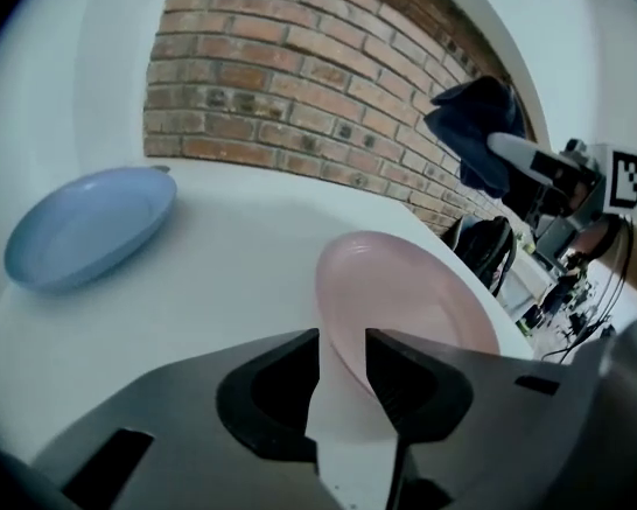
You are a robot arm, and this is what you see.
The point at <495, 311> — depth? [centimeters] Just the number.
27.9
Okay, the point at <434, 194> versus the point at <229, 294>: which one's closer to the camera?
point at <229, 294>
Looking at this photo, what's the depth of the counter @ <231, 290>? [centimeters] Just the number.
17.9
Which object lies further away from the lens, the point at <397, 230> or the point at <242, 218>?
point at <397, 230>
How much distance lies between the point at <397, 230> and the point at <194, 155>, point to point? [centimeters] Just the number.
53.2
Is the separation between the point at <194, 155> and the camera under 18 centimetres?
No
What's the spatial distance between the point at <242, 218> and the counter @ <231, 290>? [centimeters] Just the number.
12.8
